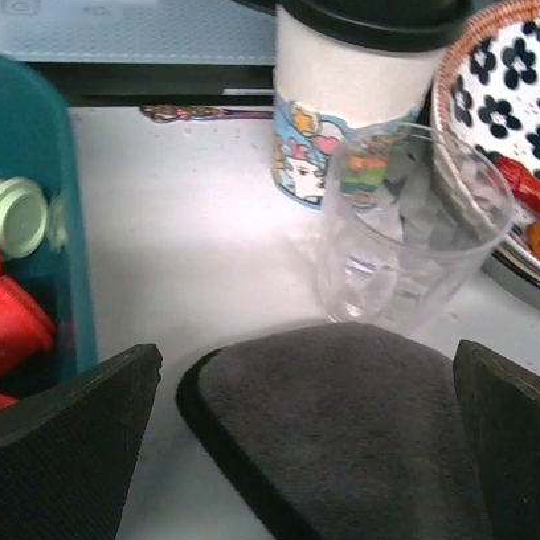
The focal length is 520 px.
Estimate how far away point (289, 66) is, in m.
0.234
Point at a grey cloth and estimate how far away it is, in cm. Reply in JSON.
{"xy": [331, 424], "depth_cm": 16.1}
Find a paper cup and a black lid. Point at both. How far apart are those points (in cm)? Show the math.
Paper cup: pixel (7, 209), depth ≈ 21.7 cm
Black lid: pixel (399, 13), depth ≈ 19.9 cm
Gap in the image plane ≈ 17.7 cm
Depth gap = 21.7 - 19.9 = 1.8 cm
Total distance = √(gap in the image plane² + depth gap²) = √(17.7² + 1.8²) = 17.8 cm
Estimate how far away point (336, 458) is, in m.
0.151
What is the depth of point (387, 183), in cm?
24.2
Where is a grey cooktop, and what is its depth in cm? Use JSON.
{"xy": [31, 17], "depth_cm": 27.2}
